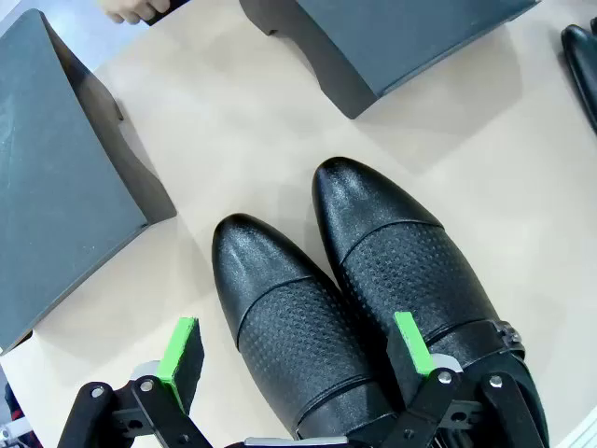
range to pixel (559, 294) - 23 cm
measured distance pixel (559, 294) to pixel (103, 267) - 41 cm
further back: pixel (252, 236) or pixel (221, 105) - pixel (221, 105)
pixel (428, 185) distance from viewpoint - 25 cm
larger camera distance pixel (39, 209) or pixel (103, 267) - pixel (103, 267)
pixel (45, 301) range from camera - 20 cm
